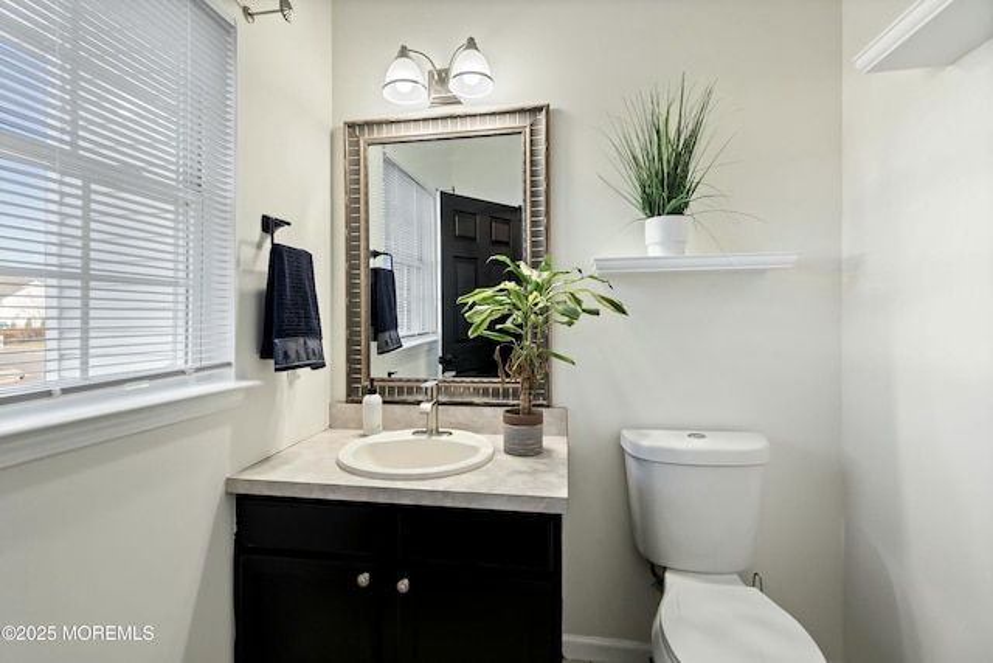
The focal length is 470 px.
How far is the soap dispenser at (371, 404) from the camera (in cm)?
172.1
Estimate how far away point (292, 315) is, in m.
1.424
